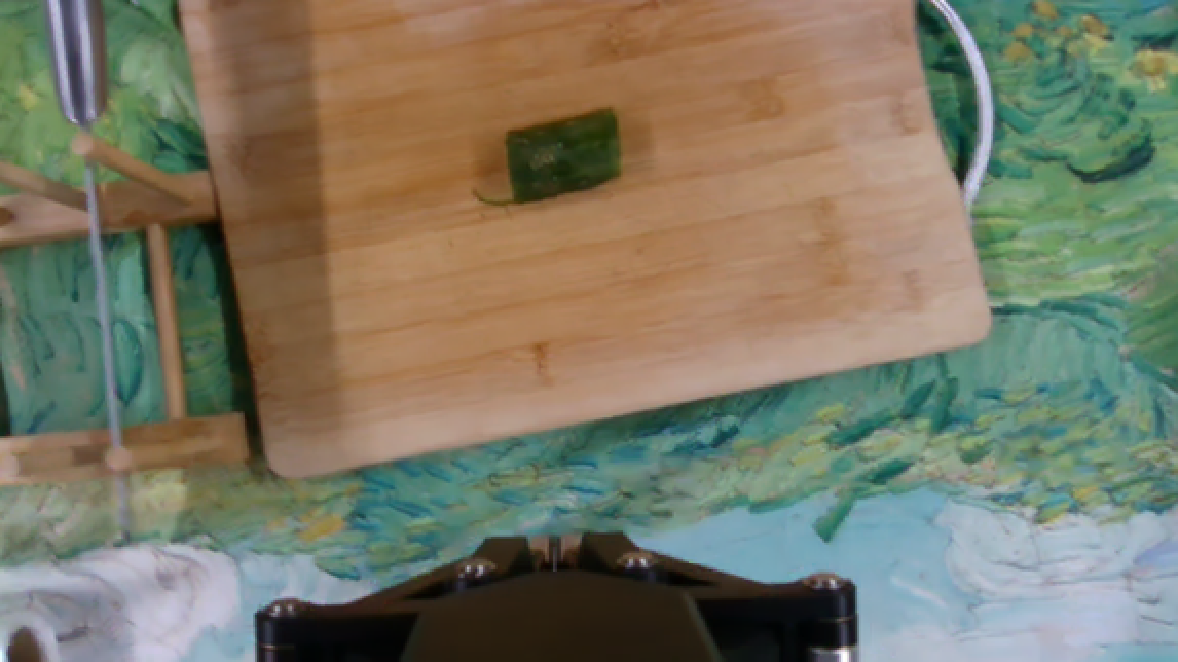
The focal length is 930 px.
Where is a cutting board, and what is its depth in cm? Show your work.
Pixel: (459, 321)
Endpoints: (224, 231), (926, 93)
Size in pixels = sqrt((926 - 224)^2 + (231 - 93)^2) = 715 px
Actual size ≈ 33.1 cm
Distance = focal length * actual size / size in pixels = 930 * 33.1 / 715 = 43.1 cm
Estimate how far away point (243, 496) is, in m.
0.438
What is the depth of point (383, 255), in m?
0.429
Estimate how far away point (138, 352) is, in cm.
44.1
